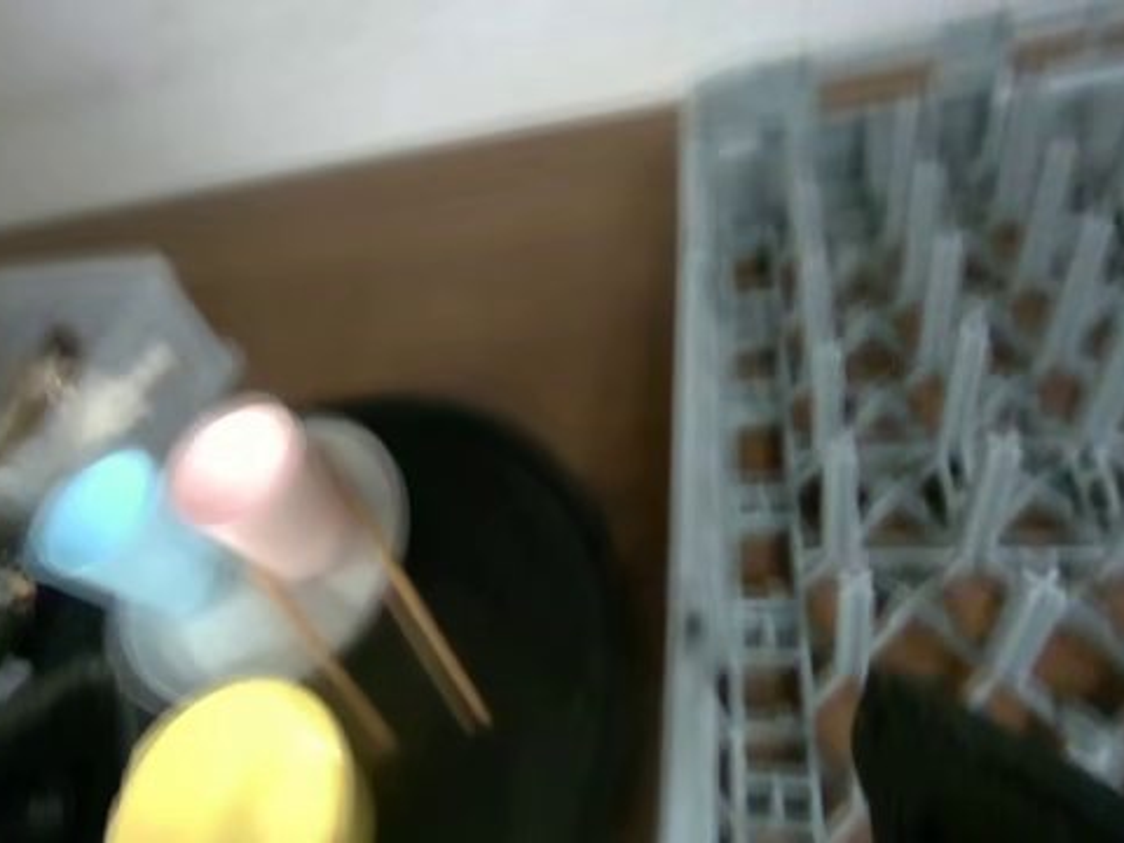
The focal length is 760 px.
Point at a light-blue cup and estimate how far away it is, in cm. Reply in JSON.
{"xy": [115, 551], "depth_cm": 39.2}
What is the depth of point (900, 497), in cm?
34.1
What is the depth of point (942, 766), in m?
0.08
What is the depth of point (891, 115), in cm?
44.5
